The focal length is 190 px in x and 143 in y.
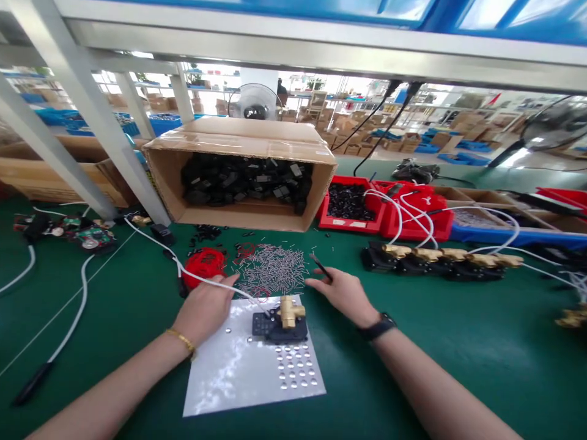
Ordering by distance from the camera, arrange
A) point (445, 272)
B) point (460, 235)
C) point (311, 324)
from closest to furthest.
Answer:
point (311, 324), point (445, 272), point (460, 235)

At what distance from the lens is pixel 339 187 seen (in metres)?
0.650

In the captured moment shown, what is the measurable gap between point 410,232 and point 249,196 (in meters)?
0.484

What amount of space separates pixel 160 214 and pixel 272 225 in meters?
0.299

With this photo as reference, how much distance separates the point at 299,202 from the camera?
1.914ft

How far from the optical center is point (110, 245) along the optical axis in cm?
39.7

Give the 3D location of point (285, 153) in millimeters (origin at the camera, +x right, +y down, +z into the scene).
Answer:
(-16, -173, 360)

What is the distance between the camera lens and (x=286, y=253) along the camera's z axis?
475 mm

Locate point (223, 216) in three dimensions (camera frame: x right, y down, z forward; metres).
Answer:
(-0.210, -0.013, 0.546)

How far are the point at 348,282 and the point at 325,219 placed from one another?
0.234 m

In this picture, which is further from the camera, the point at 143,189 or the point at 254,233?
the point at 254,233

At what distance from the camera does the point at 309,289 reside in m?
0.406

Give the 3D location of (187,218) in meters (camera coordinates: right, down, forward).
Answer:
(-0.306, -0.004, 0.512)

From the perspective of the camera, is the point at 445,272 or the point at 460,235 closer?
the point at 445,272

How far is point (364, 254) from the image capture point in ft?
1.638

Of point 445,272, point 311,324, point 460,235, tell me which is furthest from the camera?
point 460,235

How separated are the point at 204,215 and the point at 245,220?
5.01 inches

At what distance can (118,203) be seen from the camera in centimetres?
50.5

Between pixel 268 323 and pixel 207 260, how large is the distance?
21.0cm

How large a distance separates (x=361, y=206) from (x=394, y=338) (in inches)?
16.08

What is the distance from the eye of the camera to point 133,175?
1.115 feet

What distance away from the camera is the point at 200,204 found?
57.3 cm
